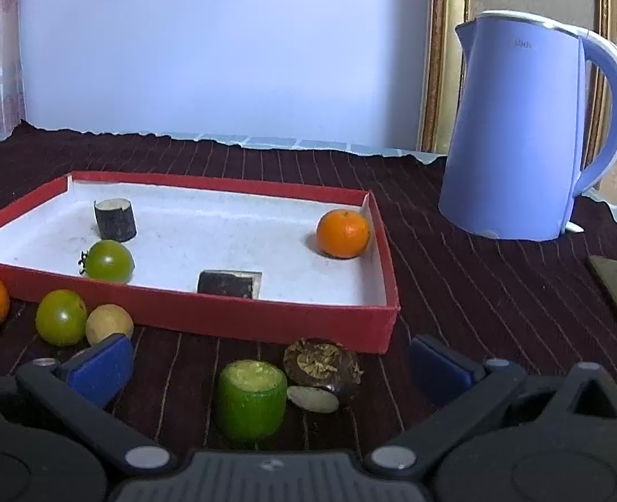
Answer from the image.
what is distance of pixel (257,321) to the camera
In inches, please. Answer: 8.8 in
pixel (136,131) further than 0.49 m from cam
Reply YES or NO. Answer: YES
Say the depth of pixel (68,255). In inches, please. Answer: 11.9 in
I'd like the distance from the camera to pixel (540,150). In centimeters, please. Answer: 35.5 cm
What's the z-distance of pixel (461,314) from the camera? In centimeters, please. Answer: 27.3 cm
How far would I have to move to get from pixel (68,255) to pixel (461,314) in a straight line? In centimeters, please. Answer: 30.5 cm
